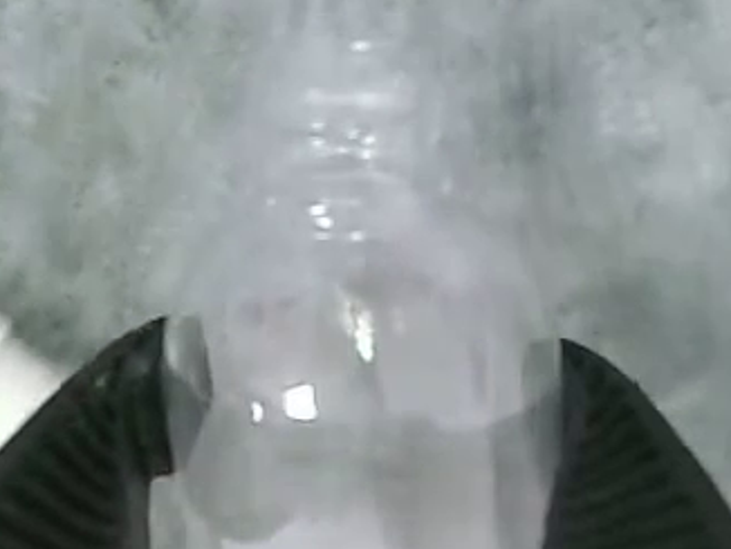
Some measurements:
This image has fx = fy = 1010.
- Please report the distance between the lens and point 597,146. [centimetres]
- 13.8 centimetres
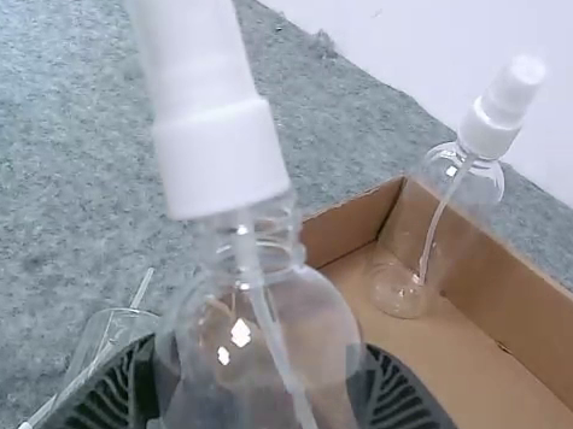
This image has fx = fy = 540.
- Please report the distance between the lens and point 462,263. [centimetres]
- 30.3 centimetres
